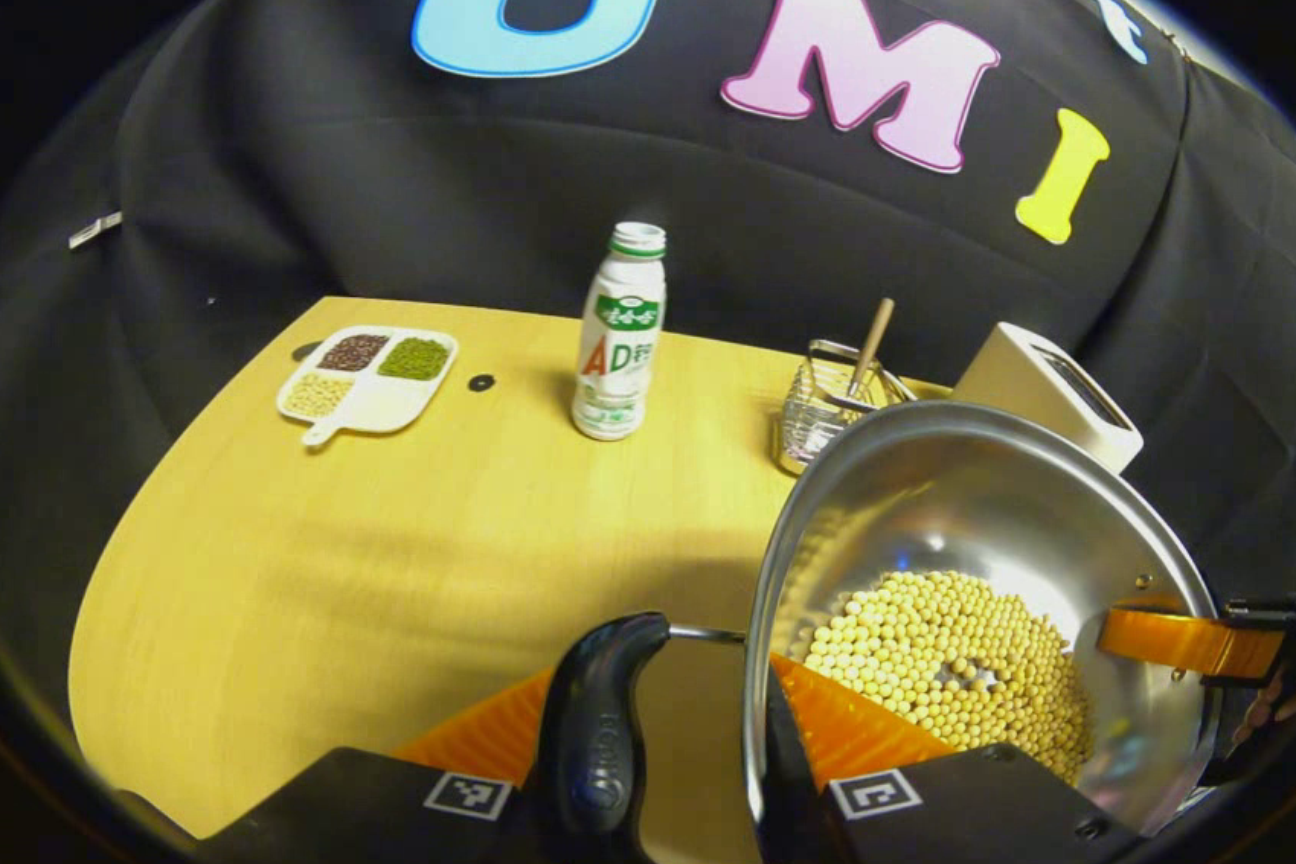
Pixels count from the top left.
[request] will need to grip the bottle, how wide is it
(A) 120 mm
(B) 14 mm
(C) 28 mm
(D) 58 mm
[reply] D
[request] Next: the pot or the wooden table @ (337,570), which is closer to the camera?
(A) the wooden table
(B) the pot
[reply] B
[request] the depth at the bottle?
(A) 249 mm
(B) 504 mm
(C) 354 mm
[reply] C
